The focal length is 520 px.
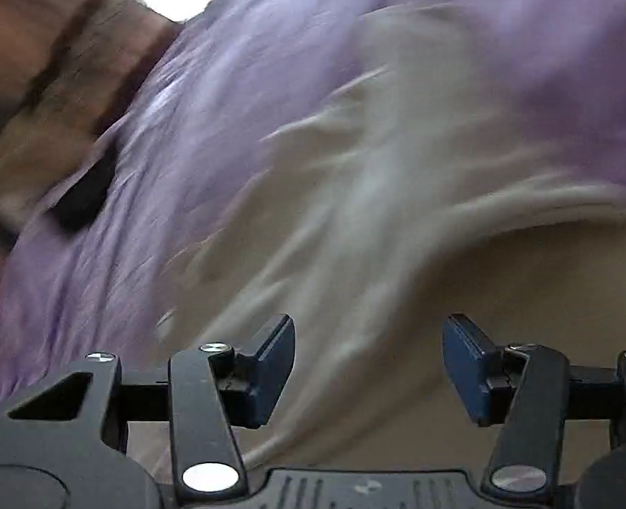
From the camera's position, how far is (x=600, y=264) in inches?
6.05

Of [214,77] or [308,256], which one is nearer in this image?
[308,256]

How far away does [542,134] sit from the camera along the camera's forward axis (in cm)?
19.2

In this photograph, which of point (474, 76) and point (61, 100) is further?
point (61, 100)

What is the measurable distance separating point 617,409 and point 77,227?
1.336m

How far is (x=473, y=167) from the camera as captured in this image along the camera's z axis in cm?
21.9

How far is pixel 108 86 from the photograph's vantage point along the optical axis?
1.724m

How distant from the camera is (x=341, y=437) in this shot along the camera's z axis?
228 mm

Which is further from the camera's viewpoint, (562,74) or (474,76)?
(474,76)

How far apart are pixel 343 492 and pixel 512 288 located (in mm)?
141

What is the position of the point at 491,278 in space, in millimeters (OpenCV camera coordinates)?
(67, 10, 192)

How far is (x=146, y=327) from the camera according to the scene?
55.8 cm

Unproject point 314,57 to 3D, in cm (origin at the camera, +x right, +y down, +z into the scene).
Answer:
(-0.1, -18.2, 46.6)

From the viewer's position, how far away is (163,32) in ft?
5.470

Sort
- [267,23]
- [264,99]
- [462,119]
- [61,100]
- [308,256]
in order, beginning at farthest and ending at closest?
[61,100], [267,23], [264,99], [308,256], [462,119]

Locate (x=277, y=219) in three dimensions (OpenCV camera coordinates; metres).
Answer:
(-0.025, -0.024, 0.368)

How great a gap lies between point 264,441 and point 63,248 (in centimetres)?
109.1

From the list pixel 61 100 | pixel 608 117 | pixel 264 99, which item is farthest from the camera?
pixel 61 100

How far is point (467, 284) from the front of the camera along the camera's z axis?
0.200 metres

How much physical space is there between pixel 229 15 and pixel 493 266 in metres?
0.930

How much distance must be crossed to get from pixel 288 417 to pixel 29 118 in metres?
1.889

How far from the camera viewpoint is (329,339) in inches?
10.42

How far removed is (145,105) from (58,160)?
1.940 ft
